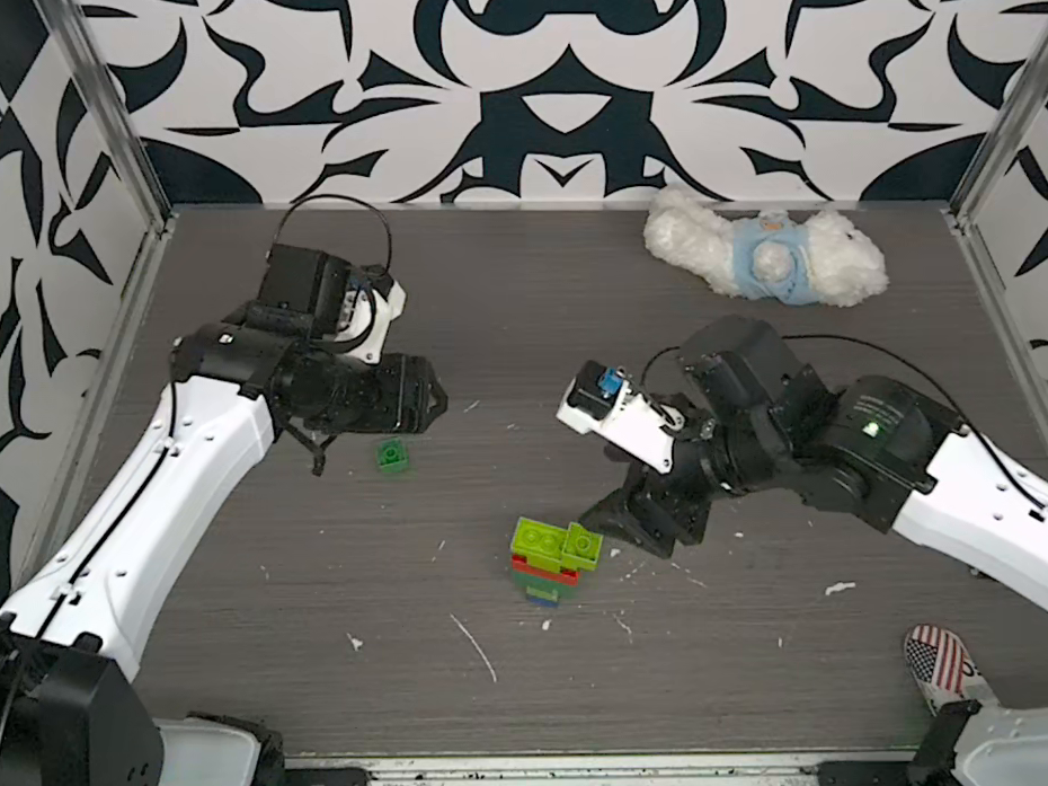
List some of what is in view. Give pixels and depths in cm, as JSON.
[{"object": "white plush toy", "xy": [770, 256], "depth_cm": 101.4}]
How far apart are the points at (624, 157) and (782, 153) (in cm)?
22.3
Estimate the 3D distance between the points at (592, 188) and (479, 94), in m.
0.221
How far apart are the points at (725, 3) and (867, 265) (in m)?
0.364
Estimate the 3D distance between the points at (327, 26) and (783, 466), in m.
0.789
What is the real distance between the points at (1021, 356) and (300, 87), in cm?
102.2
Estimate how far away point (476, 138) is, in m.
1.189
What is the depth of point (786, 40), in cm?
107.7
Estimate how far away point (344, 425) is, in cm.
72.8
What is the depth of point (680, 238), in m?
1.047
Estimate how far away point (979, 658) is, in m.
0.834
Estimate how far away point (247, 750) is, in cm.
64.0
